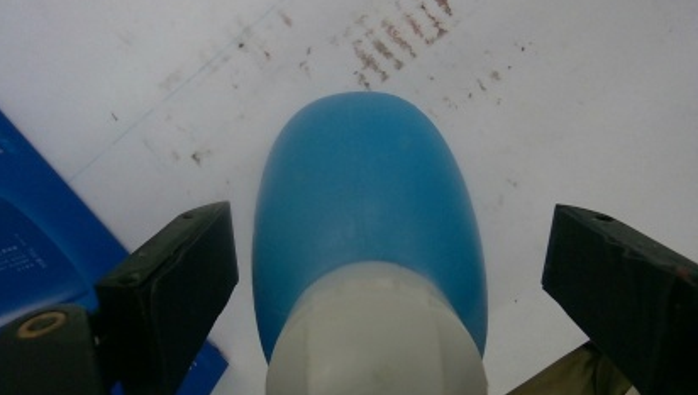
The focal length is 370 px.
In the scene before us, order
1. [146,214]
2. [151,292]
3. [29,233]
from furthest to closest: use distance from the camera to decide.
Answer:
1. [146,214]
2. [29,233]
3. [151,292]

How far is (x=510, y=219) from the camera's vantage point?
239 millimetres

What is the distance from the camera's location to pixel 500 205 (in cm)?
23.7

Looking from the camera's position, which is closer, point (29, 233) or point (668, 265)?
point (668, 265)

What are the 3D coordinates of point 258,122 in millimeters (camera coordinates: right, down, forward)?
(-57, -47, 233)

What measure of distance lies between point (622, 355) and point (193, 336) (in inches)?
3.47

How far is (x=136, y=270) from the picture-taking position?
67 mm

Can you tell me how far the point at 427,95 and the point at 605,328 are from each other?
0.177 meters

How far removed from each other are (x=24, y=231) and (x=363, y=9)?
22.4cm

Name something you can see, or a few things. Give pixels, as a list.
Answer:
- bottle (371,221)

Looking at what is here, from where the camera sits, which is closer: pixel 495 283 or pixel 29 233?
pixel 29 233

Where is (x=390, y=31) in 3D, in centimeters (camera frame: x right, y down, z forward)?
(2.5, -10.1, 22.2)

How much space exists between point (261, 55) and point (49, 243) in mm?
160

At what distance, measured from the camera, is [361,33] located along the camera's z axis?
0.731ft

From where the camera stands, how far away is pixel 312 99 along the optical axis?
0.754 feet

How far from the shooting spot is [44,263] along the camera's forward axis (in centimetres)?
19.0

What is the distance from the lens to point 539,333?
0.251 metres

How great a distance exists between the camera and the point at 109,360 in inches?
2.53
